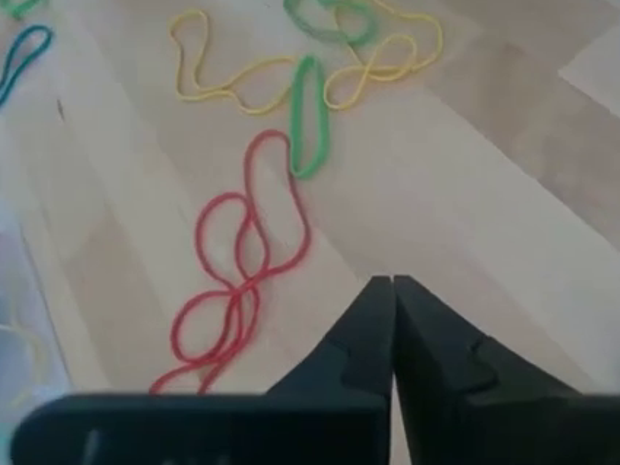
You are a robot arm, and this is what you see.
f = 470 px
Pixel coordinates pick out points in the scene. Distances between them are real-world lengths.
The segment joining the spot at (426, 270) and the spot at (617, 188) has a length of 3.6 inches.
Of the spot at (371, 45) and the spot at (426, 270), the one in front from the camera's view is the spot at (426, 270).
The spot at (333, 274) sits 9.2 inches from the camera.
